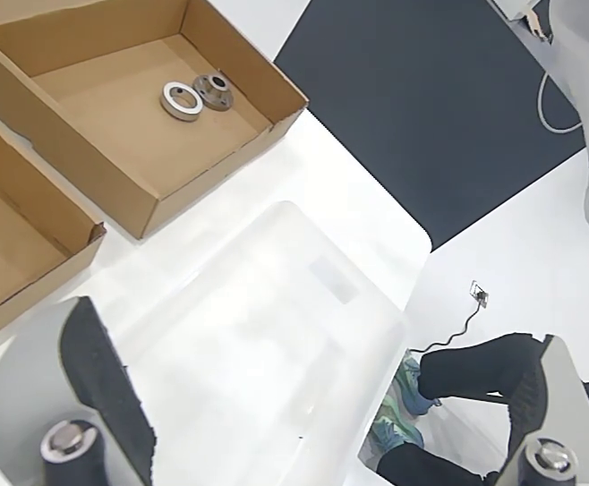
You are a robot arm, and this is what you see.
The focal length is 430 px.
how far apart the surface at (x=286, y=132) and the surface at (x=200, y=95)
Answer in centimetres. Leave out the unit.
13.0
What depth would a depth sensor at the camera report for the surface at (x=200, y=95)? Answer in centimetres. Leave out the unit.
60.5
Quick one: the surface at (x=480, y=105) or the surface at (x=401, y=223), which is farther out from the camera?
surface at (x=480, y=105)
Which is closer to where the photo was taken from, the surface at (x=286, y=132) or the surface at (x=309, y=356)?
surface at (x=309, y=356)
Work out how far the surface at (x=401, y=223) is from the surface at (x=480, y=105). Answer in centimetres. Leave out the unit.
54.3
